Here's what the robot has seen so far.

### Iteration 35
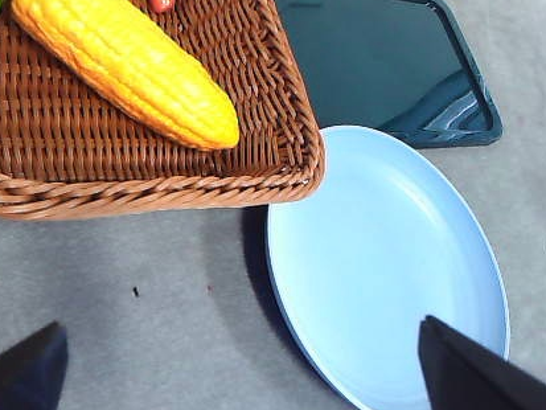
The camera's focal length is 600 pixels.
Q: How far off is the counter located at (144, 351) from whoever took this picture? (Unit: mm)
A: About 300mm
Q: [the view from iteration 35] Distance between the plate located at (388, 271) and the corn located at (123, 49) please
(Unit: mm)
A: About 231mm

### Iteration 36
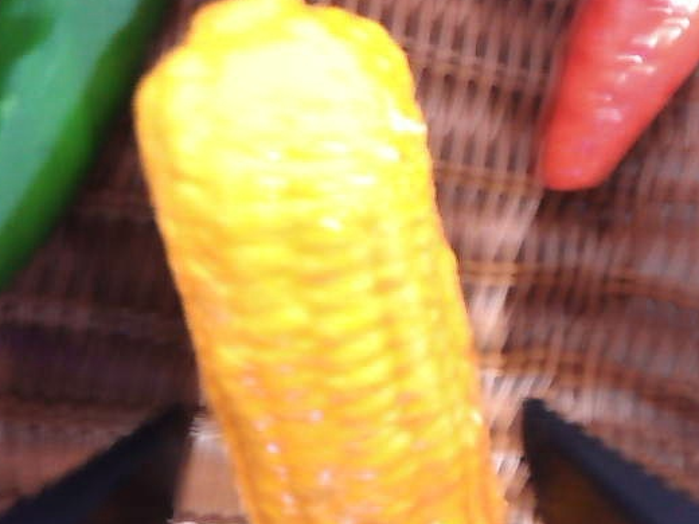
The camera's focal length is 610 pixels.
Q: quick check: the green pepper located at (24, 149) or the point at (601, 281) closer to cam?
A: The green pepper located at (24, 149)
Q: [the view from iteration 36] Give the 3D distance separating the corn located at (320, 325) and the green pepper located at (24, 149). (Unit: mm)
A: About 58mm
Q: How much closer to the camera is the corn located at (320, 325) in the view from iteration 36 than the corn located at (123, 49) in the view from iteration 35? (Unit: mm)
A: 199mm

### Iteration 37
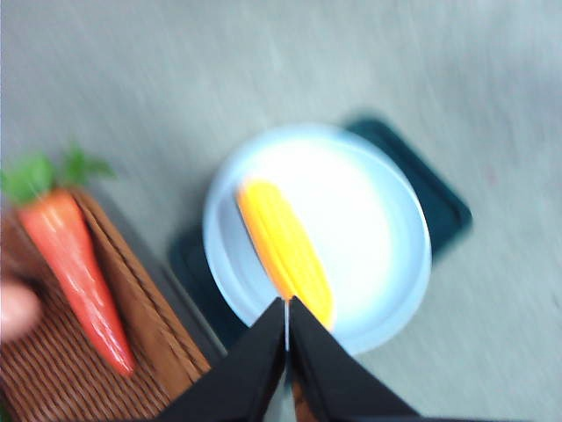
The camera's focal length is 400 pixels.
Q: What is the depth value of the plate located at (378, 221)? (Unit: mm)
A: About 402mm
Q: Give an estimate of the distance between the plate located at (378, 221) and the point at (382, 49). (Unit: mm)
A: About 228mm

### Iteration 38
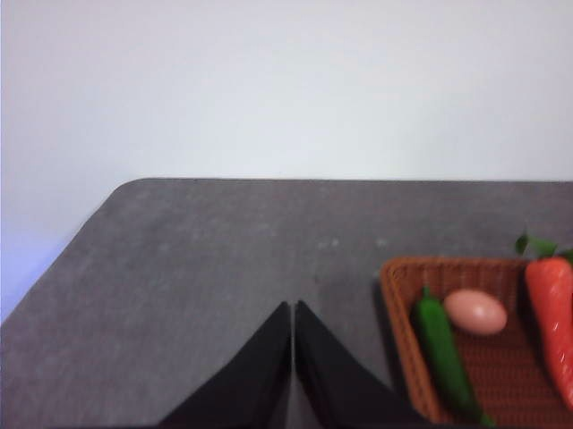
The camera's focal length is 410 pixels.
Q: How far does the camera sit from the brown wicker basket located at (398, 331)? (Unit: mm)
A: About 361mm
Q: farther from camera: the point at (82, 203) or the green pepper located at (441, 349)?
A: The point at (82, 203)

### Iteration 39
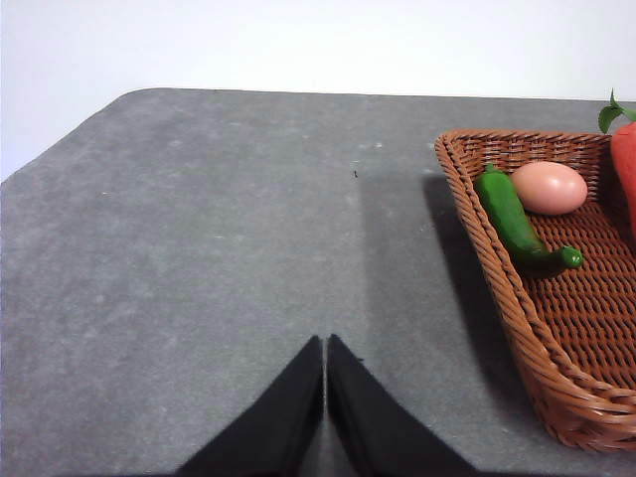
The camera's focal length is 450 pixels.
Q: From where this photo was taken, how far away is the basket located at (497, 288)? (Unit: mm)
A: About 224mm
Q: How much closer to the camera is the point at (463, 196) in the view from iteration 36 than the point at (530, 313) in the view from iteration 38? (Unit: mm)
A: 287mm
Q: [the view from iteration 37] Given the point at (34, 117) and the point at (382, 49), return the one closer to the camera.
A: The point at (34, 117)
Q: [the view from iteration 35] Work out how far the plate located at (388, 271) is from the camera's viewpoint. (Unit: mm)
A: About 417mm
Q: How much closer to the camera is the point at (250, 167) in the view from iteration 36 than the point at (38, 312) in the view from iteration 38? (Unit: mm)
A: 387mm
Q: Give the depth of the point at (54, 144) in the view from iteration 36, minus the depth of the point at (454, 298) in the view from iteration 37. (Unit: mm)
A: -273mm
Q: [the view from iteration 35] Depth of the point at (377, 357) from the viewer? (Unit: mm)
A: About 380mm
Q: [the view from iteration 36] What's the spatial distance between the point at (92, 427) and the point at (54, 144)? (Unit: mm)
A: About 66mm
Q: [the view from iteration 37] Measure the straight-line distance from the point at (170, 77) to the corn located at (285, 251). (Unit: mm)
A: About 256mm
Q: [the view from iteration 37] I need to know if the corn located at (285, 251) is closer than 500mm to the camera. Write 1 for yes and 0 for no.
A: 1
